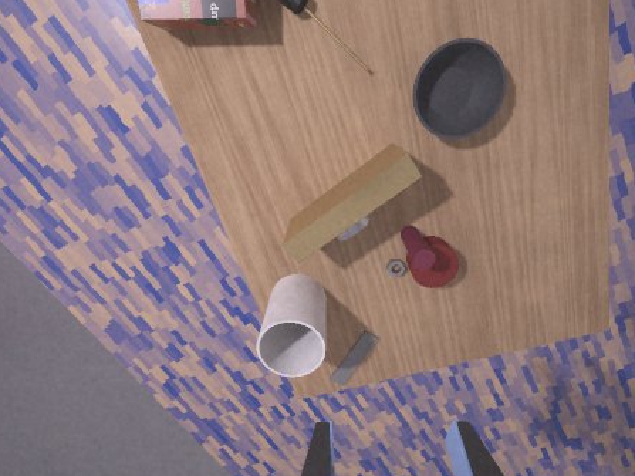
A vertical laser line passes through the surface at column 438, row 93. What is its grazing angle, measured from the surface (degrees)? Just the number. 90
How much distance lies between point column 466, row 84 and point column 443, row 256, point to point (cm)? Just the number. 17.9
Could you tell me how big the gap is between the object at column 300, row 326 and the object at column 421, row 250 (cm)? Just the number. 11.5
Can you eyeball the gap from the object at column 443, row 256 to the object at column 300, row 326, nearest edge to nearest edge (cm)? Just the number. 10.9
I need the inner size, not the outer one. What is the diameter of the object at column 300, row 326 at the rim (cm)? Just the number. 6.6
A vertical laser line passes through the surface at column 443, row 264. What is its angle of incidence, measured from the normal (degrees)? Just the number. 0
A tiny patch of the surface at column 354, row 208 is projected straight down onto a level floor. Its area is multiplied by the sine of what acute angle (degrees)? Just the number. 90
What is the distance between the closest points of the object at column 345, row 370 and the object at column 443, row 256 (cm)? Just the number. 10.3
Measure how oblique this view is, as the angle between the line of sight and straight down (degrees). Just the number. 20
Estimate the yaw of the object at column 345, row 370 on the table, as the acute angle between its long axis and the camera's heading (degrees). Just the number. 25
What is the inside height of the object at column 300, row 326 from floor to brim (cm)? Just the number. 10.5
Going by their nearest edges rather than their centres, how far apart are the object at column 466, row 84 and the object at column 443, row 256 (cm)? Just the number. 11.4
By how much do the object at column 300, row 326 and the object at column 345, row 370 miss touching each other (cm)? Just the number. 6.5
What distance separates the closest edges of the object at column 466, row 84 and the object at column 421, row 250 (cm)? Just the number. 10.3
